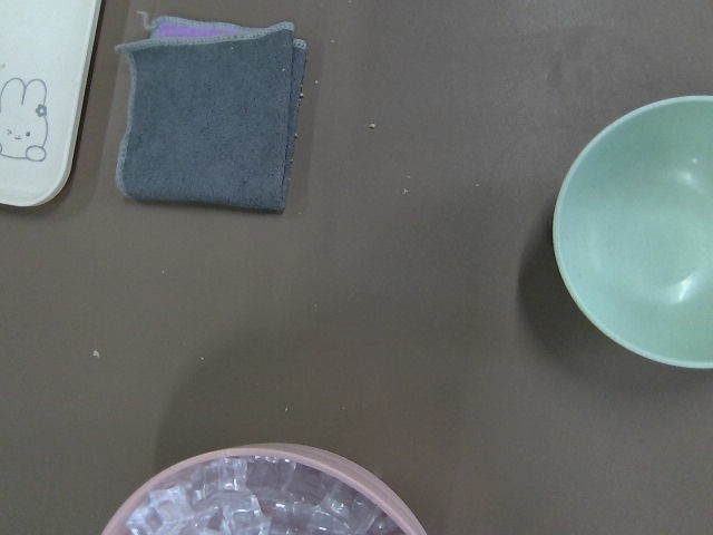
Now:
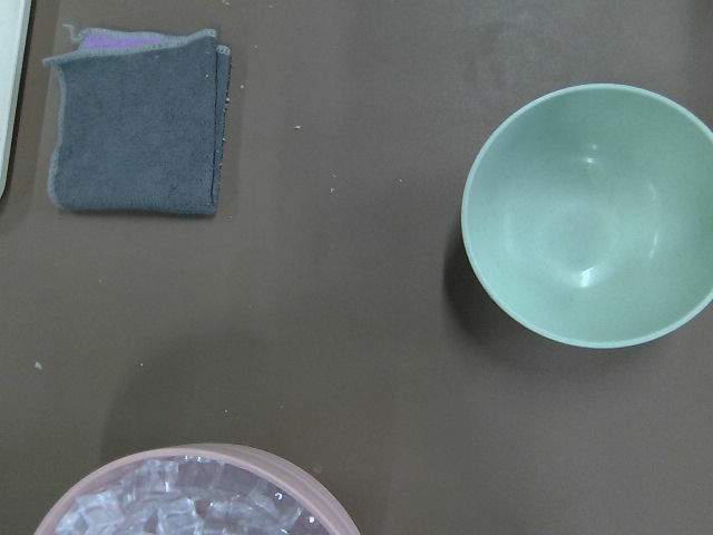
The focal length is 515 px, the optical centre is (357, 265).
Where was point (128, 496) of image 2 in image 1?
[198, 492]
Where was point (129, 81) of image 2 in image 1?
[202, 72]
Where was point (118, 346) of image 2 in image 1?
[179, 338]
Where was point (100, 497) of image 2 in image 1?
[169, 492]
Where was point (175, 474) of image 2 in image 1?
[244, 472]
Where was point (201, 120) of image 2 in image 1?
[274, 115]
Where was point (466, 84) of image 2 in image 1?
[550, 89]
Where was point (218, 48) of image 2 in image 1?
[295, 42]
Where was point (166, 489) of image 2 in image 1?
[235, 487]
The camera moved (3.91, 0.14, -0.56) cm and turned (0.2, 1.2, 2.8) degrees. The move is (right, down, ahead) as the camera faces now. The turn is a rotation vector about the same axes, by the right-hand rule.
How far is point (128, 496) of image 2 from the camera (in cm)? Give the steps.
Match in image 1: (198, 492)
Lens distortion: small
With the camera's turn undone = (198, 492) rotated by (-0.2, -1.2, -2.8) degrees = (197, 503)
Disparity in x = 197 - 128 = 69 px
Pixels from centre = 197 - 357 = -160 px
Depth = (focal length * move right - pixels from centre * move ahead) / disparity = (515 * 3.91 - (-160) * (-0.56)) / 69 = (2013.65 - 89.6) / 69 = 1924.05 / 69 = 27.9 cm
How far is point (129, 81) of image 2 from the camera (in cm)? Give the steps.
Match in image 1: (202, 72)
Lens distortion: small
With the camera's turn undone = (202, 72) rotated by (-0.2, -1.2, -2.8) degrees = (181, 81)
Disparity in x = 181 - 129 = 52 px
Pixels from centre = 181 - 357 = -176 px
Depth = (focal length * move right - pixels from centre * move ahead) / disparity = (515 * 3.91 - (-176) * (-0.56)) / 52 = (2013.65 - 98.56) / 52 = 1915.09 / 52 = 36.8 cm
